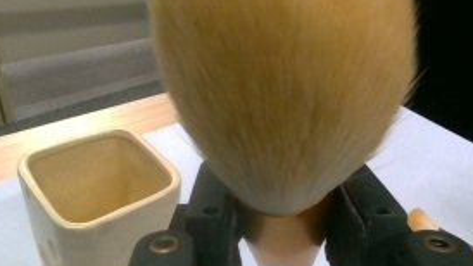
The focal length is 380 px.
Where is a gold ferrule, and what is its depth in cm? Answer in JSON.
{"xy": [283, 237], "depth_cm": 8.8}
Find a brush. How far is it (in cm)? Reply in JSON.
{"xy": [283, 26], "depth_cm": 5.2}
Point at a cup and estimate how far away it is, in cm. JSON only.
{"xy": [100, 183], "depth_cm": 28.9}
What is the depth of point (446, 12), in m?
1.015
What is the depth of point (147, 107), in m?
0.535
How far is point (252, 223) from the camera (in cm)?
8.8
